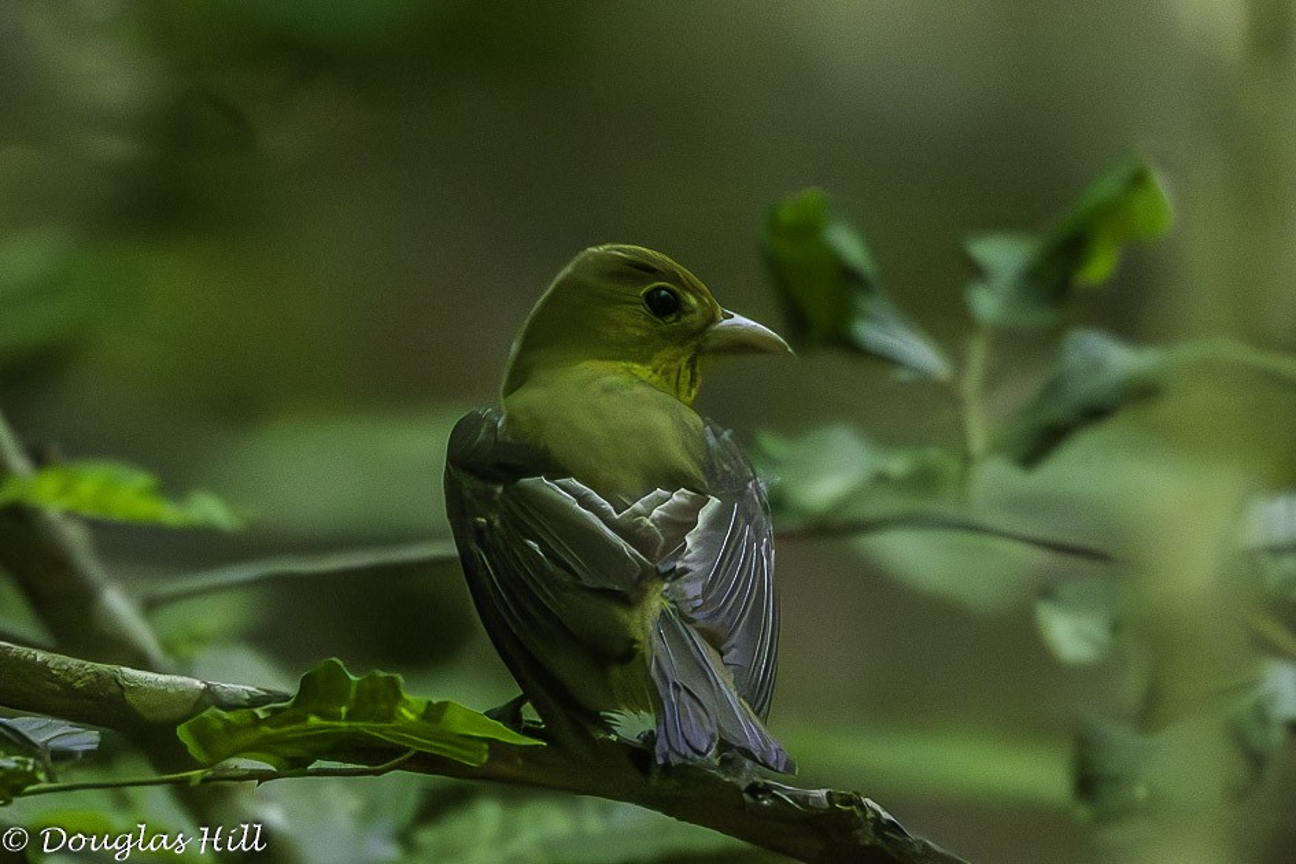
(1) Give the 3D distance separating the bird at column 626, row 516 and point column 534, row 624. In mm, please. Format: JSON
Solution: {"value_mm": 24}
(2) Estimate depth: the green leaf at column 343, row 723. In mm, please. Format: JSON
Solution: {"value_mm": 311}
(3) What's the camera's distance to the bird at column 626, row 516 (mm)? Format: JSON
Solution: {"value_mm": 315}
